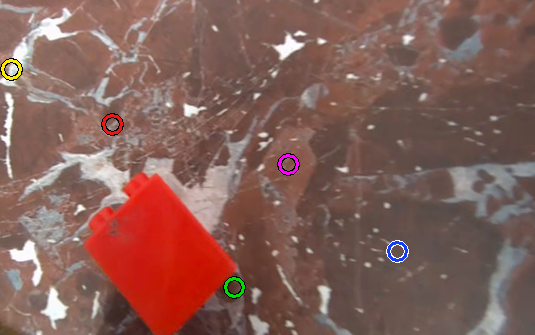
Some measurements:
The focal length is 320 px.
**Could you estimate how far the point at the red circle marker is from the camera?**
12.6 cm

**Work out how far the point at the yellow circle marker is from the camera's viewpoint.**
12.1 cm

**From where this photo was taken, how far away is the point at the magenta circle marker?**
13.9 cm

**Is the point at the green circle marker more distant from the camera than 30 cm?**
nope

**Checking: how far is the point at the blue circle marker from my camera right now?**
14.3 cm

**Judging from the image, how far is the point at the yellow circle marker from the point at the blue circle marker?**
17.9 cm

